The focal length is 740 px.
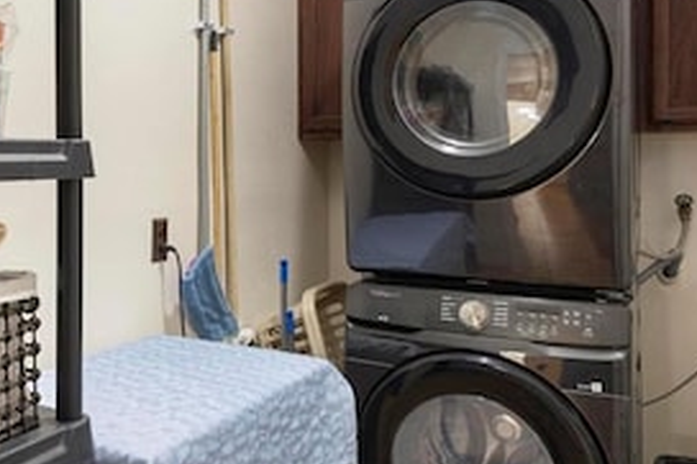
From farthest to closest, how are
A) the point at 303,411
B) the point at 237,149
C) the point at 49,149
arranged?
the point at 237,149
the point at 303,411
the point at 49,149

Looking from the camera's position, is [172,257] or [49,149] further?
[172,257]

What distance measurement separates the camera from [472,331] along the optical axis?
2.01 metres

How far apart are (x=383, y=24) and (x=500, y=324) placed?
0.84 m

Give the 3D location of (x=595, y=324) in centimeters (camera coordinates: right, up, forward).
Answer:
(55, -21, 194)

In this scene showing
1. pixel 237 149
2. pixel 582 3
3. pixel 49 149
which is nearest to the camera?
pixel 49 149

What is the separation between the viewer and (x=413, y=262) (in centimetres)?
210

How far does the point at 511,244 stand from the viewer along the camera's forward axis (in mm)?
2009

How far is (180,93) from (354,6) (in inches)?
21.7

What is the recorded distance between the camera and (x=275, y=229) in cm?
267

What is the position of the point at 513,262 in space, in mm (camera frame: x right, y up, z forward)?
(389, -70, 2010)

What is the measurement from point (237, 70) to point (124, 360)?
1101 mm

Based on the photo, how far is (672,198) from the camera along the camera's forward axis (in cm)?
277

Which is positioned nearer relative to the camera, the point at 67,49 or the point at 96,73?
the point at 67,49

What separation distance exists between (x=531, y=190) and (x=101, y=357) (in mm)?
1134

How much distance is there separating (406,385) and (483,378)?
0.64ft

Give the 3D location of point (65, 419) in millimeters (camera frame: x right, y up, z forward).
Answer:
(-406, -269, 1015)

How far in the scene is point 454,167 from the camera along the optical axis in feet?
6.65

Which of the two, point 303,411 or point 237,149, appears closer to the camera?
point 303,411

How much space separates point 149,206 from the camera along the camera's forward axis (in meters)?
1.96

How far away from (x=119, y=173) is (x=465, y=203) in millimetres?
904

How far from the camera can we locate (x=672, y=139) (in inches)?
108

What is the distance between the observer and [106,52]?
1769 millimetres
